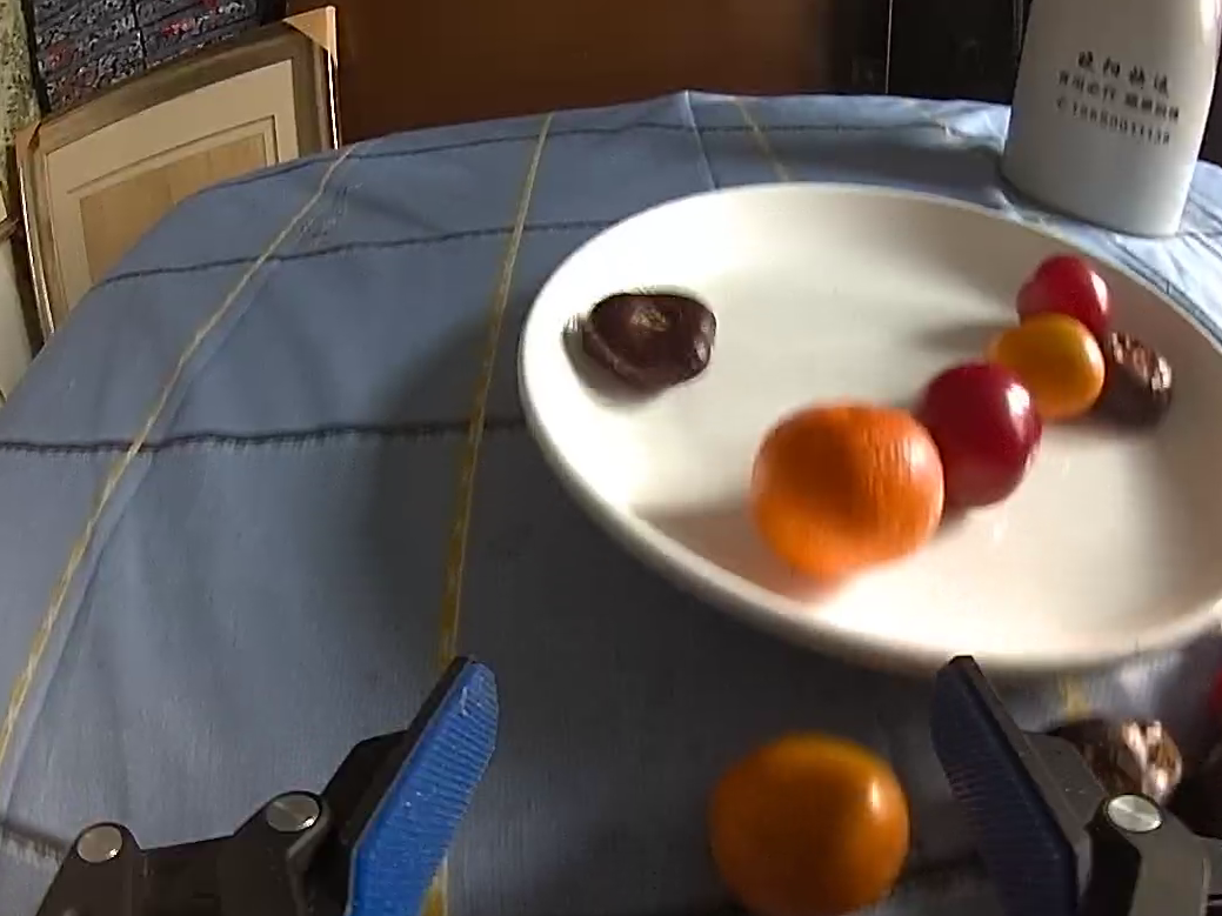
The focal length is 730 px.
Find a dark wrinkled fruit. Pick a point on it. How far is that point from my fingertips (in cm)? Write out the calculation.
Where the fingertips would meet: at (710, 674), depth: about 13.1 cm
Dark wrinkled fruit: at (653, 339), depth: about 23.0 cm
Ahead = object depth - fingertip depth = 23.0 - 13.1 = 9.9 cm
Right of the fingertips: about -1.9 cm
Down from the fingertips: about -8.2 cm
Total distance = sqrt(ahead^2 + right^2 + down^2) = sqrt(9.9^2 + (-1.9)^2 + (-8.2)^2) = 13.0 cm
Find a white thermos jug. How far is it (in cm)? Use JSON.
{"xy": [1117, 68], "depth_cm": 33.5}
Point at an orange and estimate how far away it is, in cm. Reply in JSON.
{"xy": [810, 828], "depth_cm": 11.3}
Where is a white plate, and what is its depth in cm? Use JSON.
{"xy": [836, 292], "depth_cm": 29.5}
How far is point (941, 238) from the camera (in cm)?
31.0
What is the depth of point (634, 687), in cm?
17.0
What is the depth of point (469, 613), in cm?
18.4
